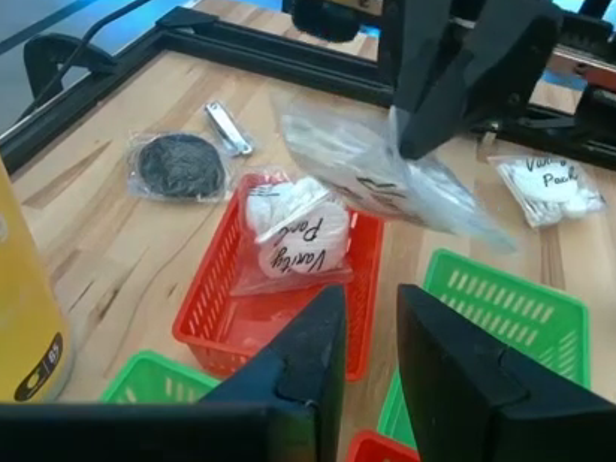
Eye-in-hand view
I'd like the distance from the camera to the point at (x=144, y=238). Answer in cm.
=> Looks like 40 centimeters.
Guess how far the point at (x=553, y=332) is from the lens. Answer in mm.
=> The depth is 341 millimeters.
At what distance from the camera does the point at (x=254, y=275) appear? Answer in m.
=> It's about 0.36 meters away.
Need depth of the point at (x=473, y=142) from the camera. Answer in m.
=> The camera is 0.55 meters from the point at (x=473, y=142).
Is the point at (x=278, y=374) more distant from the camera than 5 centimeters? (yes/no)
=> yes
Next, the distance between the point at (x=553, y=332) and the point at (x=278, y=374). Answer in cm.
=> About 33 centimeters apart.
